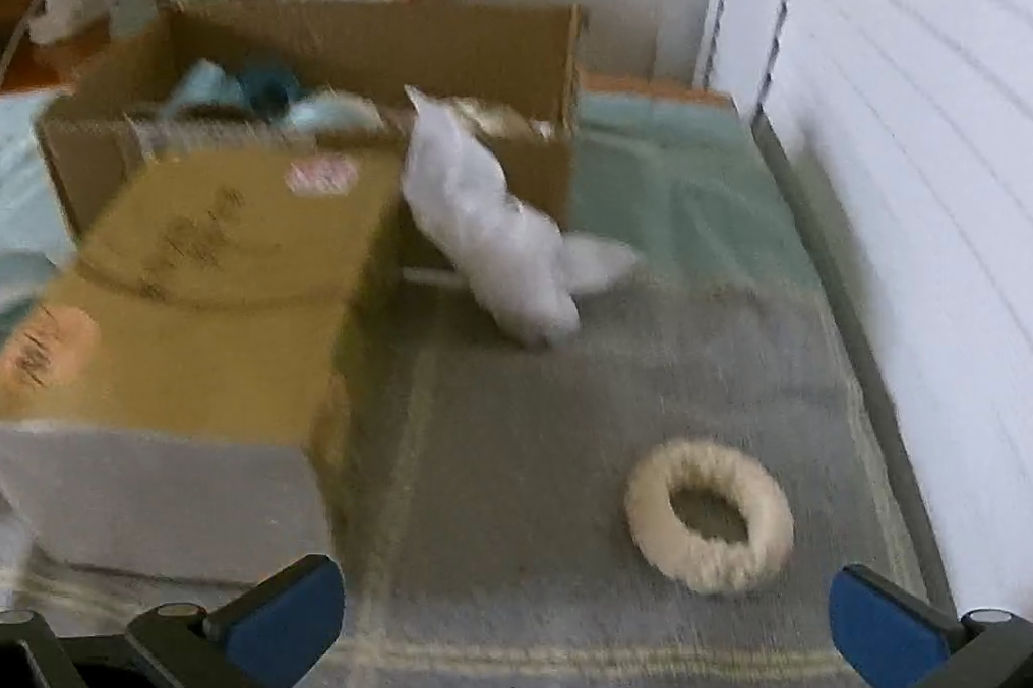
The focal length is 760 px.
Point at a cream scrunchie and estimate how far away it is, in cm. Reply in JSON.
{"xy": [708, 564], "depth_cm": 18.6}
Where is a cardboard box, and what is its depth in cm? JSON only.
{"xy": [160, 422], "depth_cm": 14.4}
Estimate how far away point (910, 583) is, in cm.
20.6
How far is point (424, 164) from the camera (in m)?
0.235
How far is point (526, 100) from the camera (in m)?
0.361
